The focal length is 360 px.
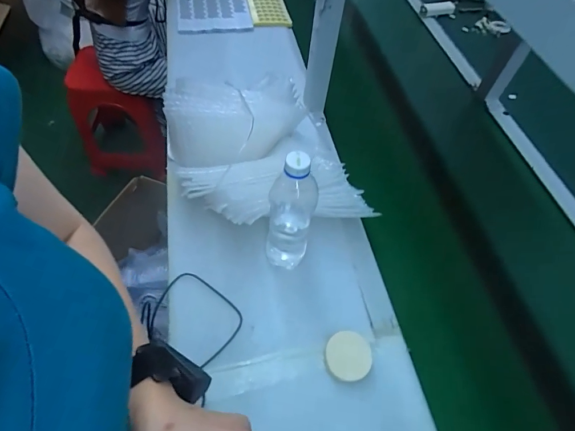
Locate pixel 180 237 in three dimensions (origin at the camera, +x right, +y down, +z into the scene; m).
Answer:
(-0.183, 0.037, 0.617)

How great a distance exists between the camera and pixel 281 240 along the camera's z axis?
1.764 ft

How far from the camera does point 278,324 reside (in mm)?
539

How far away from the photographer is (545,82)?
822 millimetres

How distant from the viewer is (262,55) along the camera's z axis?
0.963 m

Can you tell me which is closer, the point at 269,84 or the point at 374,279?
the point at 374,279

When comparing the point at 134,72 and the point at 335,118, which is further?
the point at 134,72

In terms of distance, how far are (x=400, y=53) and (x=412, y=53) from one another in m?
0.036

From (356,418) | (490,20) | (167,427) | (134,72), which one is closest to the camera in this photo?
(167,427)

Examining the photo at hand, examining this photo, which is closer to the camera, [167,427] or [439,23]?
[167,427]

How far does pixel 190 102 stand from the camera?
0.611m

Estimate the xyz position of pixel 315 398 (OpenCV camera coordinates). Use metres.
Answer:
(0.036, 0.240, 0.476)

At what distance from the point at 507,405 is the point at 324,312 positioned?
0.432 meters

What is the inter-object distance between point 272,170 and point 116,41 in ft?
3.163

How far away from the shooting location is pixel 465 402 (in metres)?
0.719

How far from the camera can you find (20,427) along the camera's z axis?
0.140 m

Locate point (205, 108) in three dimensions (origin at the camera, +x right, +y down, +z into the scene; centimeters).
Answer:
(-13.9, -18.2, 60.7)

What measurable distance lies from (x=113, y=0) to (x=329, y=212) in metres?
1.012

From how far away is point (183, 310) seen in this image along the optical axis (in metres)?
0.538

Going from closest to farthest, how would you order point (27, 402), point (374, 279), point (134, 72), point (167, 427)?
1. point (27, 402)
2. point (167, 427)
3. point (374, 279)
4. point (134, 72)

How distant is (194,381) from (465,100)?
0.936 metres

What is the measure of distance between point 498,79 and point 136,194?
1.045 m

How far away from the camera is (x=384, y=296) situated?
57.6cm
